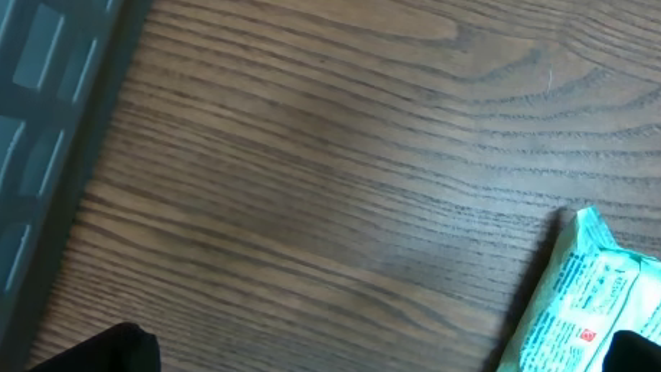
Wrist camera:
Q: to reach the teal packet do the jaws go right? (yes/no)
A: yes
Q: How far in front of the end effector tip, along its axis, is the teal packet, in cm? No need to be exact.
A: about 7 cm
